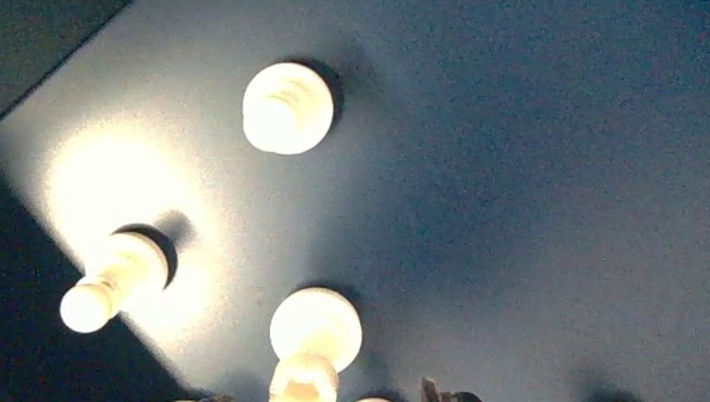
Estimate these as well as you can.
From the camera, how far is the spot at pixel 295,177?
Options: 19 centimeters | 7 centimeters | 12 centimeters | 31 centimeters
12 centimeters
Given the spot at pixel 283,101 and the spot at pixel 336,231, return the one closer to the camera.
Options: the spot at pixel 336,231 | the spot at pixel 283,101
the spot at pixel 283,101
distance from the spot at pixel 602,264 to the spot at pixel 429,149?
Options: 4 centimeters | 2 centimeters
4 centimeters
Could you estimate how far the spot at pixel 255,21 is from the camera?
Options: 23 centimeters | 5 centimeters | 11 centimeters | 50 centimeters
11 centimeters
Camera-to-spot at pixel 602,264 range?
Options: 19 centimeters | 12 centimeters | 4 centimeters | 7 centimeters
12 centimeters
Need depth of the spot at pixel 305,314 from the camera.
Options: 2 centimeters | 6 centimeters | 12 centimeters | 3 centimeters
12 centimeters
